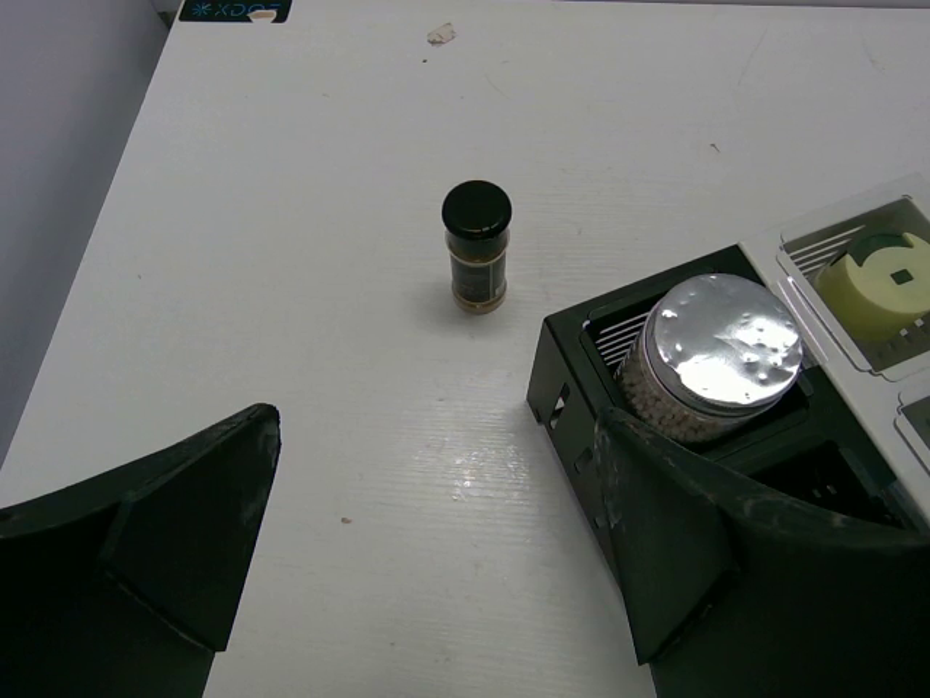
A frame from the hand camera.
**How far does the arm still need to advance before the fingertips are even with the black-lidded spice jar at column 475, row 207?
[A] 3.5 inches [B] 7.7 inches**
[B] 7.7 inches

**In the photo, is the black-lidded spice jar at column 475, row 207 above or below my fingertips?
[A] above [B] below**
[A] above

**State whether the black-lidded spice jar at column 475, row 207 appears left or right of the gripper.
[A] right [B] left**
[A] right

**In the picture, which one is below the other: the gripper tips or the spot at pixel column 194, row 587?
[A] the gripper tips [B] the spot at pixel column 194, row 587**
[B] the spot at pixel column 194, row 587

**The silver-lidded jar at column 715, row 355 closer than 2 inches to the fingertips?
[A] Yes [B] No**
[B] No

